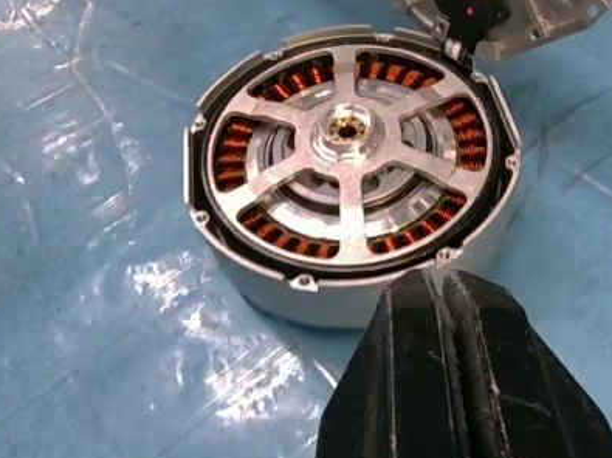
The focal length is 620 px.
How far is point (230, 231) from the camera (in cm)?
16.0
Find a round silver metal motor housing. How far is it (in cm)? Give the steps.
Pixel: (354, 158)
Endpoints: (207, 239), (502, 97)
Apparent span = √((502 - 207)² + (239 - 97)²) = 327 px
Physical span ≈ 9.3 cm
Depth = focal length · physical span / apparent span = 620 · 9.3 / 327 = 17.6 cm
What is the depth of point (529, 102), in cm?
21.8
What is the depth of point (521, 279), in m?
0.181
